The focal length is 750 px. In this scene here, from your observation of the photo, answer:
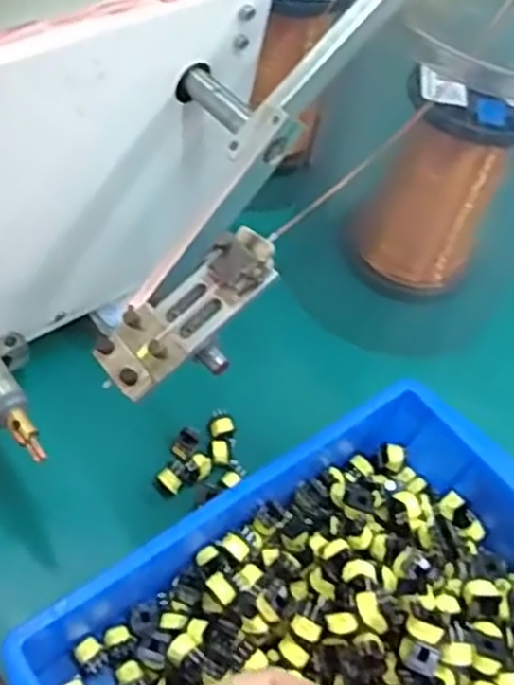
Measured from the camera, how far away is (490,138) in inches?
23.11

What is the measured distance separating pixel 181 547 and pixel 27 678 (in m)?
0.129

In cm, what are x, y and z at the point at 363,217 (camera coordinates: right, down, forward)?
(9.9, -12.2, 74.9)

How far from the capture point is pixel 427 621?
45.6cm

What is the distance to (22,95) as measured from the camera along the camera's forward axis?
423 millimetres

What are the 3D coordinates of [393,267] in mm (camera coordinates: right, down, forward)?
(128, -74, 761)

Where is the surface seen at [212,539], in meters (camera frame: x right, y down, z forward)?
(-0.033, 0.134, 0.521)

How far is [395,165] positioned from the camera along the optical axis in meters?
0.709

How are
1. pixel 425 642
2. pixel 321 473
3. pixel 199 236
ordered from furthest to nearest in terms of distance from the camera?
pixel 321 473 > pixel 199 236 > pixel 425 642

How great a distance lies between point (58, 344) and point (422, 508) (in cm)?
31.4

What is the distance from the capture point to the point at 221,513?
20.13 inches

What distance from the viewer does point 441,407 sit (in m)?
0.581

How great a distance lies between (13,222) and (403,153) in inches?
14.24

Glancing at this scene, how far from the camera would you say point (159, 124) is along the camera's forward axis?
528mm

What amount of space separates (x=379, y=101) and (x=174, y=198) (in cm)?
19.5

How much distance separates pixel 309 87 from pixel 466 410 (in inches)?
31.87

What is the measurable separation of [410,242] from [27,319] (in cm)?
36.8

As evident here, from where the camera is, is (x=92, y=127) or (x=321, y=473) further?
(x=321, y=473)

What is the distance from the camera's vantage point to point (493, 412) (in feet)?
3.886

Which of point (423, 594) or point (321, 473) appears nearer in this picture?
point (423, 594)

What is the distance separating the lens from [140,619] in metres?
0.508

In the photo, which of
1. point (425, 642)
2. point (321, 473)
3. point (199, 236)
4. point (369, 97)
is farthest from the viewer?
point (369, 97)

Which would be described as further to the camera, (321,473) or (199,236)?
(321,473)
